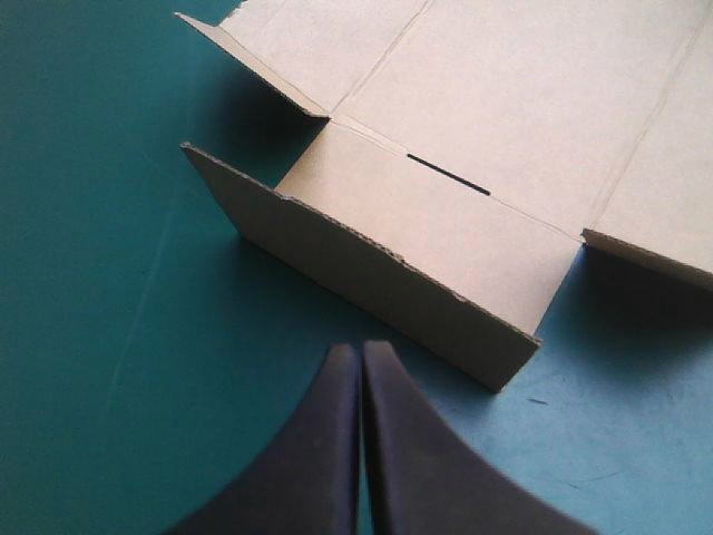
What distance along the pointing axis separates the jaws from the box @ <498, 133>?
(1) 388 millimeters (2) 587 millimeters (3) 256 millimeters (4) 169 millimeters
3
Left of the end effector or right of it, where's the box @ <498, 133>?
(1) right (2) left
1
